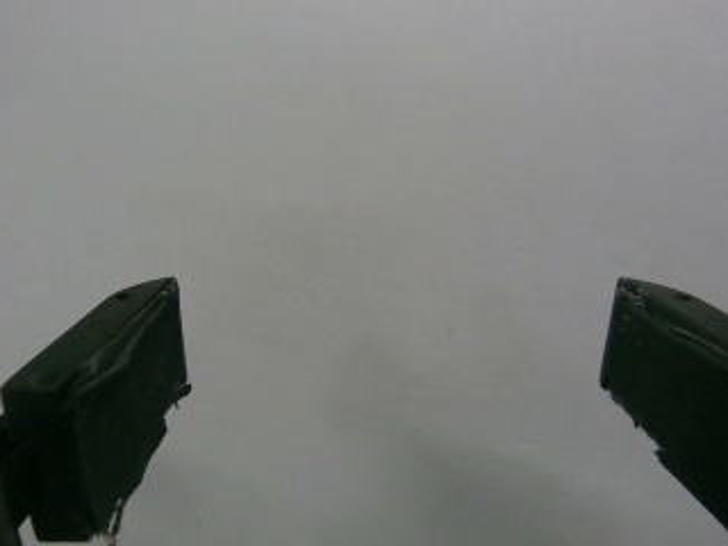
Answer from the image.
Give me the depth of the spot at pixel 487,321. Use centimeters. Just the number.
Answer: 16.1
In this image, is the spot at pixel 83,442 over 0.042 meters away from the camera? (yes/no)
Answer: yes
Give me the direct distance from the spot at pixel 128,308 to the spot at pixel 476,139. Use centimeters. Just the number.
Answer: 17.1
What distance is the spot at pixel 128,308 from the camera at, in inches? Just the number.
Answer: 3.1
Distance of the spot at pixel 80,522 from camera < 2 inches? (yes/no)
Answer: no
